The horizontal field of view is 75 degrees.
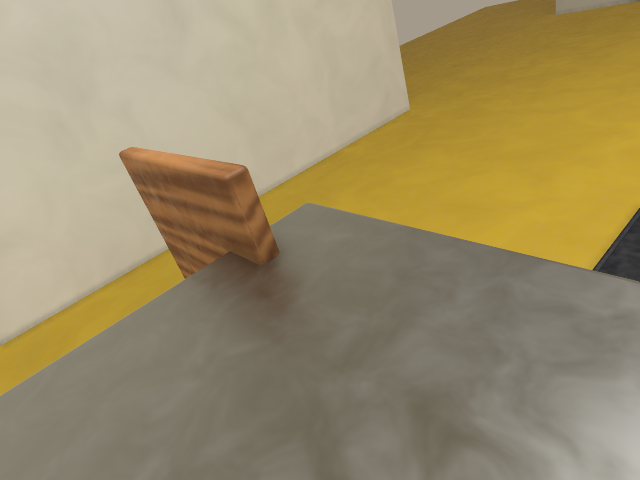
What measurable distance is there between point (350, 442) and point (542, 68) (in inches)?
168.41

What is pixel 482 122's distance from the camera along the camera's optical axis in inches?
117.66

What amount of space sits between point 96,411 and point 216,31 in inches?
101.26

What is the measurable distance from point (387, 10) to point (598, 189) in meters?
2.290

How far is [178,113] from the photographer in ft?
8.118

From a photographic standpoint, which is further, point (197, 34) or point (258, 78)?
point (258, 78)

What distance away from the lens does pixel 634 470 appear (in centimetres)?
23.8

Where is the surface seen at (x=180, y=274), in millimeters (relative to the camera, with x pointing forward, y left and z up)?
(2277, 755, -187)

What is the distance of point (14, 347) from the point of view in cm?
209.8

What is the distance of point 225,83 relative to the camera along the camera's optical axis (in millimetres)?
2619

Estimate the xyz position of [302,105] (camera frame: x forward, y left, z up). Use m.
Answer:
(3.024, 0.126, 0.967)

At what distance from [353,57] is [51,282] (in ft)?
8.350

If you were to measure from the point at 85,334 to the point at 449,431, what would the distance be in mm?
2138

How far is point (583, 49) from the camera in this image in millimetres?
3886

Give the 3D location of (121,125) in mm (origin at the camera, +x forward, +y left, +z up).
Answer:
(2292, 1082, 624)

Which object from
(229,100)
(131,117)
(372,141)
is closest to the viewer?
(131,117)

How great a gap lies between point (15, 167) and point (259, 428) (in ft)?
7.458

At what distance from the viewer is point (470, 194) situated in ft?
7.060

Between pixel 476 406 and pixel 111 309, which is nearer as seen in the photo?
pixel 476 406

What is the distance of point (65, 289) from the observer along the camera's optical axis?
7.511 feet

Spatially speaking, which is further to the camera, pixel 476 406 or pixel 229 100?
pixel 229 100

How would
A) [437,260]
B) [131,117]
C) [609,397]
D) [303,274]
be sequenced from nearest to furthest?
[609,397] < [437,260] < [303,274] < [131,117]

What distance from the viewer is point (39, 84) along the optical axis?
2024mm
